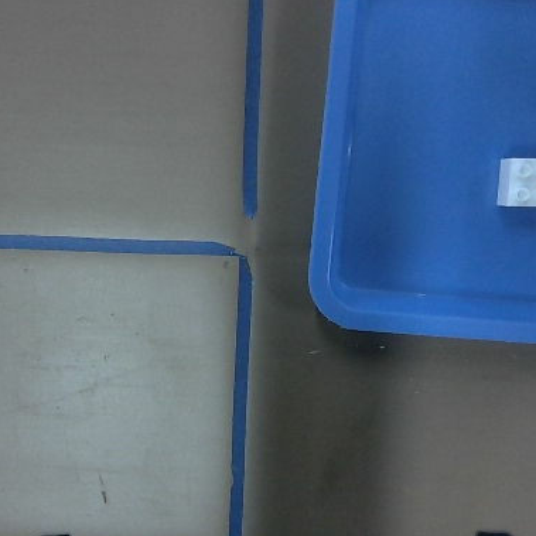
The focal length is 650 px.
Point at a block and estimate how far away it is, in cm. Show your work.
Pixel: (528, 181)
Opposite edges: (526, 205), (528, 158)
Apparent size = sqrt((528 - 526)^2 + (205 - 158)^2) = 47 px
Actual size ≈ 3.1 cm
Depth = focal length * actual size / apparent size = 650 * 3.1 / 47 = 42.9 cm
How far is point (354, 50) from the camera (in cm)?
44.3
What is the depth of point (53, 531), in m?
0.512
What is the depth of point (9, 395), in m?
0.494
